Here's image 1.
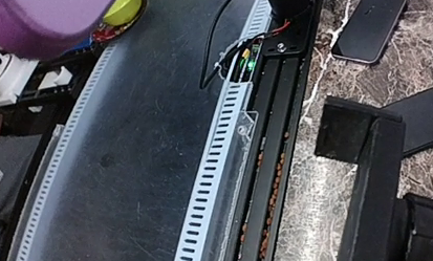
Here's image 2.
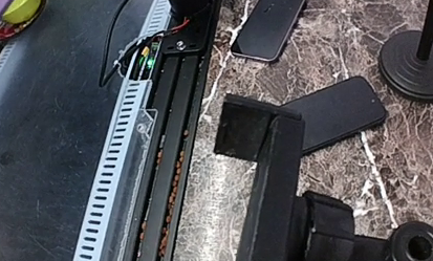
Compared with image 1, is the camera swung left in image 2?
No.
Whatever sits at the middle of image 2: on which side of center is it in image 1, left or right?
Right.
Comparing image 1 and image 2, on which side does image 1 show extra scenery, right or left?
Left.
